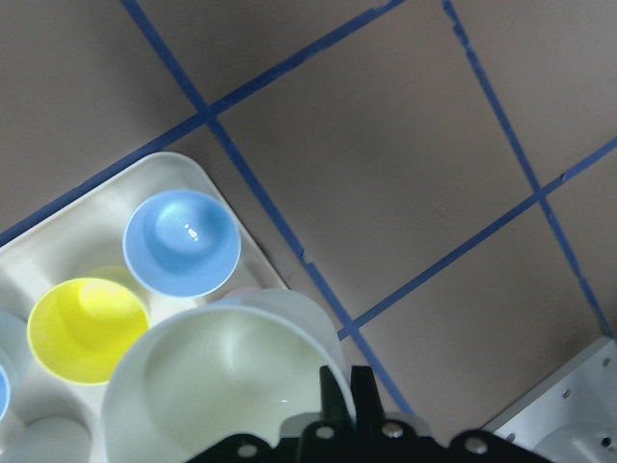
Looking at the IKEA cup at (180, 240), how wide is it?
~8.6 cm
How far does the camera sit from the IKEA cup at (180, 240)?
~36.2 cm
